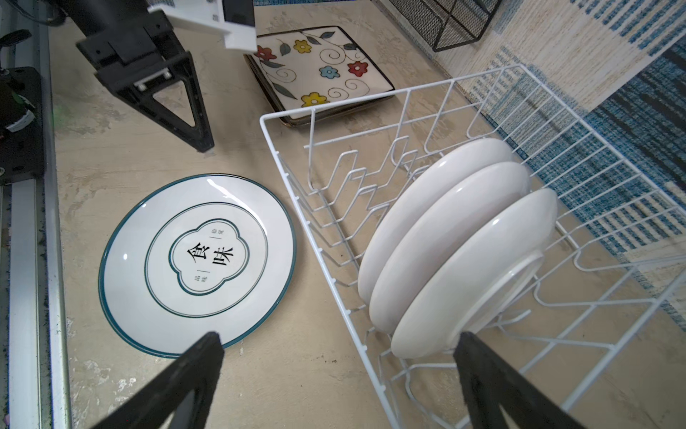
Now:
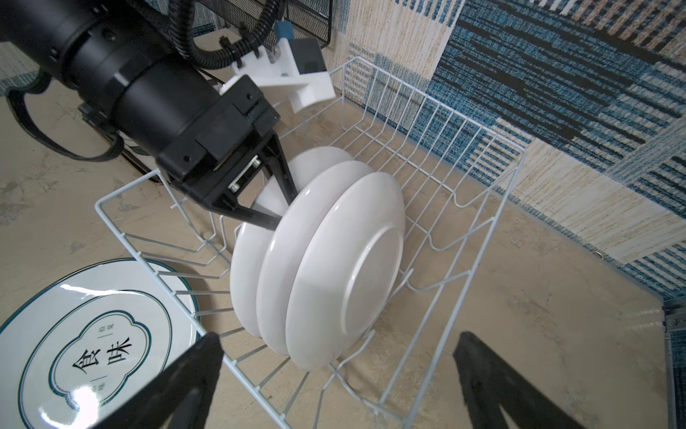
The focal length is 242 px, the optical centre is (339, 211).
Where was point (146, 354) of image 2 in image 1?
[243, 268]
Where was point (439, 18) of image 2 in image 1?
[640, 42]
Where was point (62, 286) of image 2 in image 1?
[194, 182]
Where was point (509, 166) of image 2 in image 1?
[657, 242]
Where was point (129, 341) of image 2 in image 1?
[232, 251]
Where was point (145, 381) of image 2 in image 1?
[237, 292]
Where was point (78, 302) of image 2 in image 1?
[202, 201]
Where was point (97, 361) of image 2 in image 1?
[205, 256]
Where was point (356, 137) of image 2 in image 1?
hidden
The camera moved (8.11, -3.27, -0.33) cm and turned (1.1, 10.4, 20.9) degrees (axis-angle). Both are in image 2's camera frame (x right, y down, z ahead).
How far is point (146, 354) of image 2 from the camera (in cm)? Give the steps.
In image 1: (243, 268)
Lens distortion: small, but non-square pixels can throw off triangulation
Estimated depth ≈ 26.6 cm
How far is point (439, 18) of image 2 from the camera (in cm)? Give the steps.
In image 1: (640, 42)
Lens distortion: small, but non-square pixels can throw off triangulation
Estimated depth ≈ 41.3 cm
